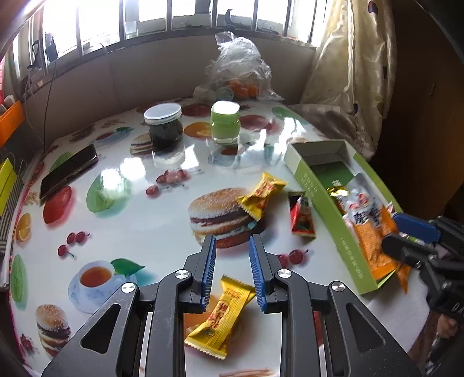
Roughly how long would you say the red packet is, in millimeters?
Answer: 50 millimeters.
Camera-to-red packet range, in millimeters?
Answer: 206 millimeters.
